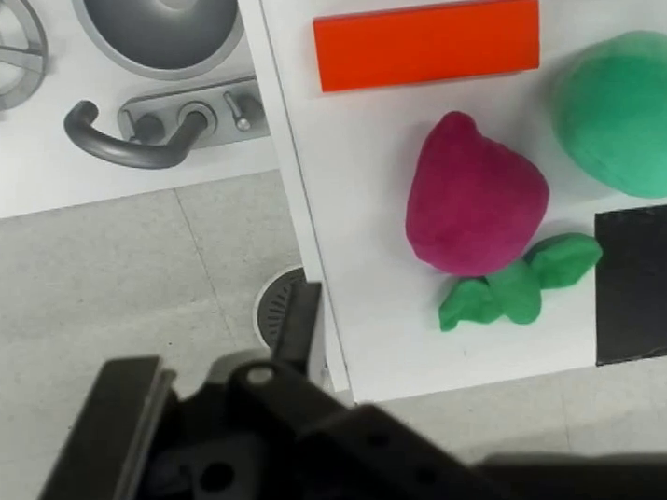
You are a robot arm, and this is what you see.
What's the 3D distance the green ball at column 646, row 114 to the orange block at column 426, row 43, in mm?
90 mm
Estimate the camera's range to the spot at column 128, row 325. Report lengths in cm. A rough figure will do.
132 cm
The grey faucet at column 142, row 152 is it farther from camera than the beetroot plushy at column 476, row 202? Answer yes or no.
yes
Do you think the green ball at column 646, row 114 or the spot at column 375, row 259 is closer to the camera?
the green ball at column 646, row 114
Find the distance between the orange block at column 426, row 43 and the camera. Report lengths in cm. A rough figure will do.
28 cm
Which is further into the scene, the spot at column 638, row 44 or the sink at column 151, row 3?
the sink at column 151, row 3
